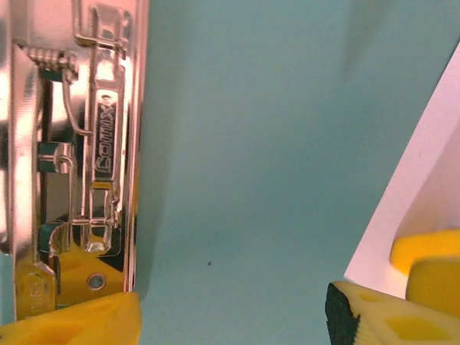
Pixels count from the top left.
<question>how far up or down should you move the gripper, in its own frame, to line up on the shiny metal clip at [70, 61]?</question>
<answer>6.7cm up</answer>
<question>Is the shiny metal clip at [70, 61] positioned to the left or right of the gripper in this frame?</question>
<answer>left</answer>
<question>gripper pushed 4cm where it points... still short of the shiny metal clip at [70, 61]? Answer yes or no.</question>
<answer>no</answer>
